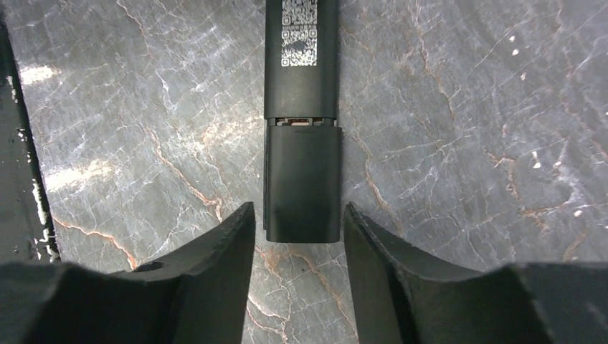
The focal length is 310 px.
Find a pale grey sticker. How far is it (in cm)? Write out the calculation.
Position in the image: (298, 19)
Endpoints: (282, 33), (317, 33)
Span in the image = 317 - 282 = 35 px
Real span ≈ 1.8 cm
Distance from the camera = focal length · real span / span in the image = 310 · 1.8 / 35 = 15.9 cm
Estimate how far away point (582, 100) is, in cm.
15.8
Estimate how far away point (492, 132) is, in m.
0.16
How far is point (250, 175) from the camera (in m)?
0.18
